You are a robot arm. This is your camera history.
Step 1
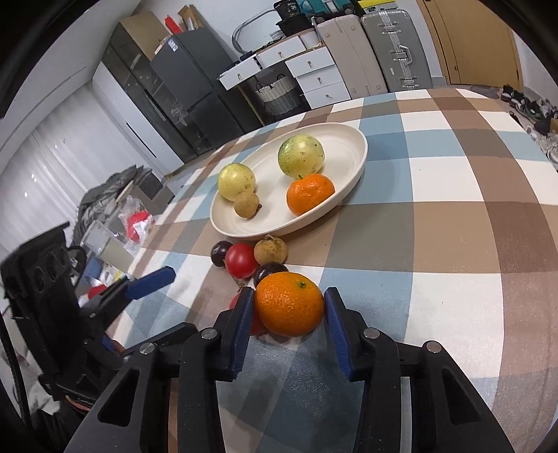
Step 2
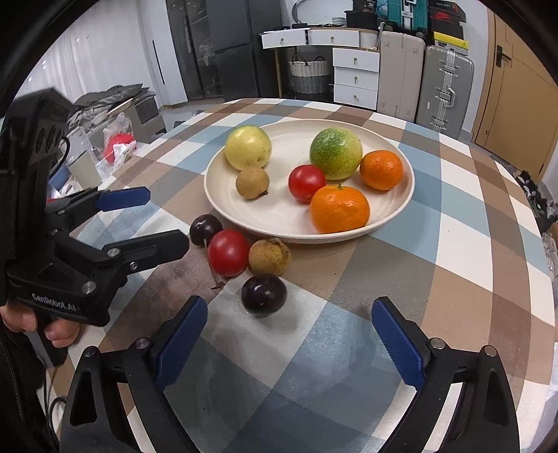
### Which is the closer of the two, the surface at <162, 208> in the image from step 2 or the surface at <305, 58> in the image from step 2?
The surface at <162, 208> in the image from step 2

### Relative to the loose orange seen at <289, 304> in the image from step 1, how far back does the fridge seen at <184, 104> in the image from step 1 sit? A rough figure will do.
160 centimeters

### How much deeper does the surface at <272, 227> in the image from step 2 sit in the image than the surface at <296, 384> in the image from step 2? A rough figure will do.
7 centimeters

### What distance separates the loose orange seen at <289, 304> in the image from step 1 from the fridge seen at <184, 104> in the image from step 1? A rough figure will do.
244 centimeters

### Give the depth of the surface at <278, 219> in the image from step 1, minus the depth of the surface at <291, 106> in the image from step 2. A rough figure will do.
-15 centimeters

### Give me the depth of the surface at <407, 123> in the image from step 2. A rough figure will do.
30 centimeters

